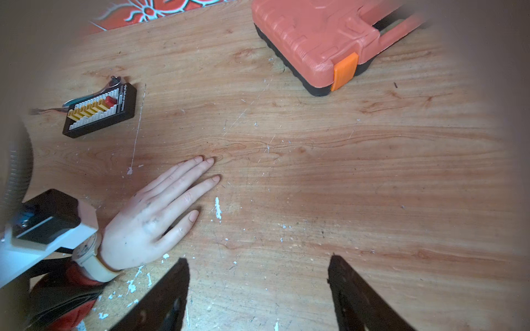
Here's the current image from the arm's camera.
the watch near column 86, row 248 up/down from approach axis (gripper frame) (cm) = down by 9.8
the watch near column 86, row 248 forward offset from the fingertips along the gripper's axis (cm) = 9.0
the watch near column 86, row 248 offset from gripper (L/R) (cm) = left by 20.7
